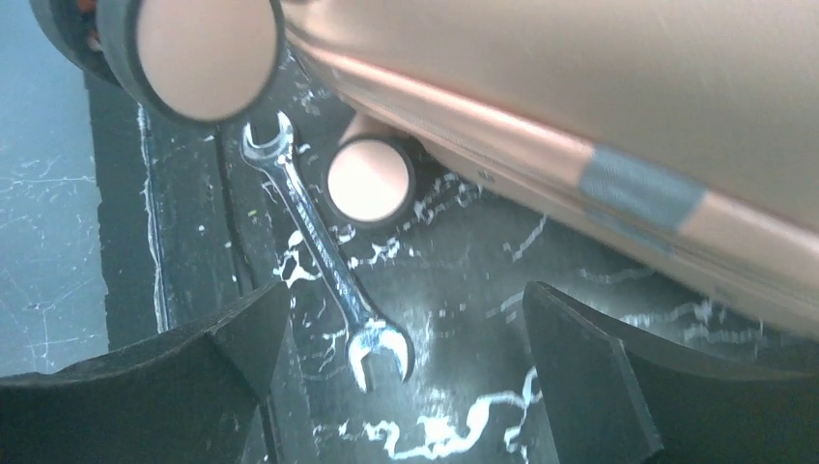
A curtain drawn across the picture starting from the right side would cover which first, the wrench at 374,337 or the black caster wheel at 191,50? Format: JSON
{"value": "the wrench"}

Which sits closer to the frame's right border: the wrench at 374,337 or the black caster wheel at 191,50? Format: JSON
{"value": "the wrench"}

